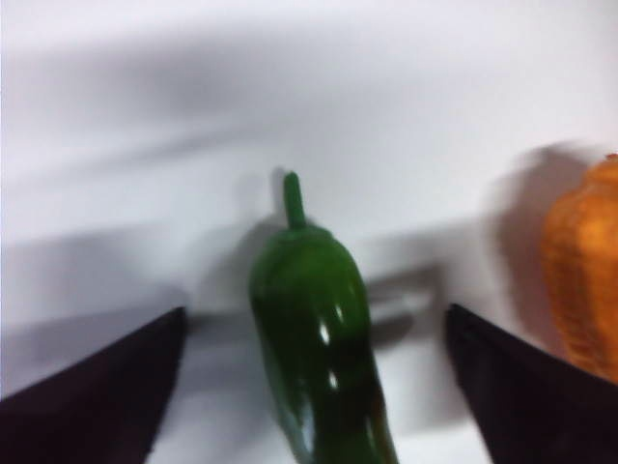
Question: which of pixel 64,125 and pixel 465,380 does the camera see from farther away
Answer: Pixel 64,125

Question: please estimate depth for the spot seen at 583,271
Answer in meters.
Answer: Around 0.113 m

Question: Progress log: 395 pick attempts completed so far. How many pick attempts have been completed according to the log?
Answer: 395 pick attempts

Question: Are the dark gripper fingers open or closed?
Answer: Open

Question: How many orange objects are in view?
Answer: One

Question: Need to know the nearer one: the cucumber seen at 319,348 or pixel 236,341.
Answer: The cucumber seen at 319,348

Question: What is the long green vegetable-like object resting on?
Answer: a white surface

